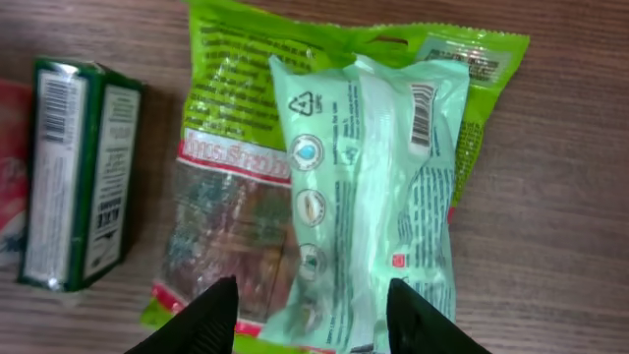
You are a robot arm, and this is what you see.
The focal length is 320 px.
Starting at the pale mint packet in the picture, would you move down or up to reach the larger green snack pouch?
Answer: up
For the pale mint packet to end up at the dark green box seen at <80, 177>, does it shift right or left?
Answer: left
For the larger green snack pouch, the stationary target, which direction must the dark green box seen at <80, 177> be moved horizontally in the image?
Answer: right
